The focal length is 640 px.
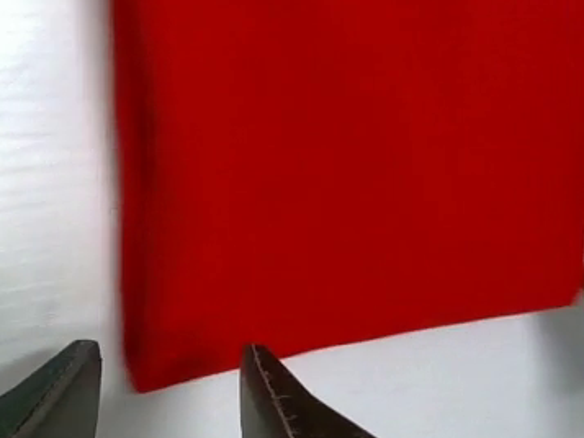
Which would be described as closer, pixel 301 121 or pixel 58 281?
pixel 58 281

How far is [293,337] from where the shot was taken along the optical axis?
0.200m

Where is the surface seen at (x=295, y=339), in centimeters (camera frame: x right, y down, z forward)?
(0.1, 3.8, 20.0)

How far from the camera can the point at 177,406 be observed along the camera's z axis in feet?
0.573

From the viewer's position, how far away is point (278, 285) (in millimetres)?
194

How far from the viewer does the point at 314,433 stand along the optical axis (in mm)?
89

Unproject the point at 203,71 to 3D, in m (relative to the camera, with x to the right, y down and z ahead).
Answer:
(-0.023, -0.038, 0.171)

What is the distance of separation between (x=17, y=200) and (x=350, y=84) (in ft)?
0.355

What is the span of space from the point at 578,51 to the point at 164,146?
0.190 m

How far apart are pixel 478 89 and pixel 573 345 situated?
136 millimetres

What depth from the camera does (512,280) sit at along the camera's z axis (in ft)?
0.886

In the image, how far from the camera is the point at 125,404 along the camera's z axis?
0.538 ft

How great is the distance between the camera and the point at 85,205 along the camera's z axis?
155mm

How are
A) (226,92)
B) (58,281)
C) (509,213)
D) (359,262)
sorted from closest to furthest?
(58,281), (226,92), (359,262), (509,213)

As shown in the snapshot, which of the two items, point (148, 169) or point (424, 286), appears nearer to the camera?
point (148, 169)

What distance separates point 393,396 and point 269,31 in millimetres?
132

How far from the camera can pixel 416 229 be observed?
23.1 centimetres

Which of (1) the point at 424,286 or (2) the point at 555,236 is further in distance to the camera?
(2) the point at 555,236

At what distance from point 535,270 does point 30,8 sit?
21.9cm

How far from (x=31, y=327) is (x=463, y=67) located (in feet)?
0.555

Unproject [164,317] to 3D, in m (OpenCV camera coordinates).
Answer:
(-0.034, 0.026, 0.167)

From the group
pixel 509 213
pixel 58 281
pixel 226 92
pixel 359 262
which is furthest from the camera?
pixel 509 213

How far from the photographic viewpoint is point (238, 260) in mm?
184
